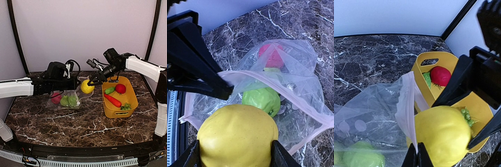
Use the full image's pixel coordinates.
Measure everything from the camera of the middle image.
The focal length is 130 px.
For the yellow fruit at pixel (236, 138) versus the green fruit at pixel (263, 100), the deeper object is the green fruit.
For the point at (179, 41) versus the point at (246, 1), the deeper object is the point at (246, 1).
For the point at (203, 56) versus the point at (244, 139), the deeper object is the point at (203, 56).
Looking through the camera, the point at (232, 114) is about 9.1cm away.
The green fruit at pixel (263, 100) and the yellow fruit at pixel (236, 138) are 15.2cm apart.
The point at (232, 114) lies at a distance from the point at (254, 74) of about 3.5cm.
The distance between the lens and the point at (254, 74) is 9.9cm.
